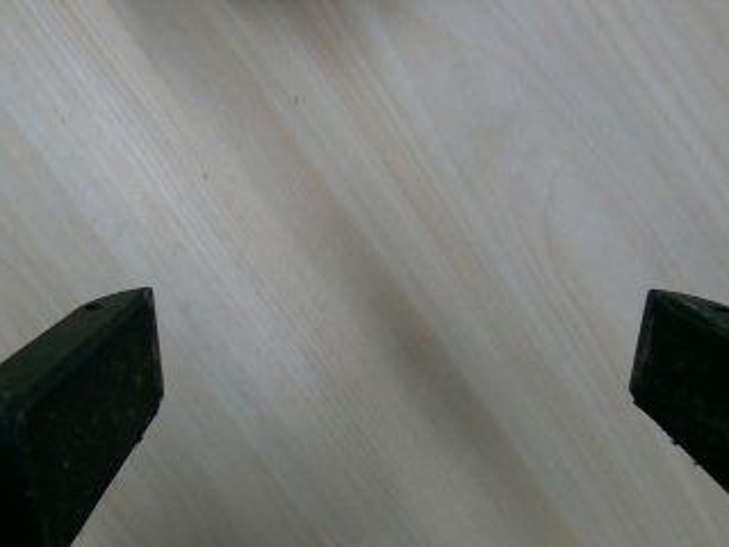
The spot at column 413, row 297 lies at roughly 0.182 m from the camera.
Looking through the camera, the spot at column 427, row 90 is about 0.176 m away.
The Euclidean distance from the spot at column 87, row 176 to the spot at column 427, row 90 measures 0.127 m.
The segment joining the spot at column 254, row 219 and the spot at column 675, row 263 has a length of 0.154 m.
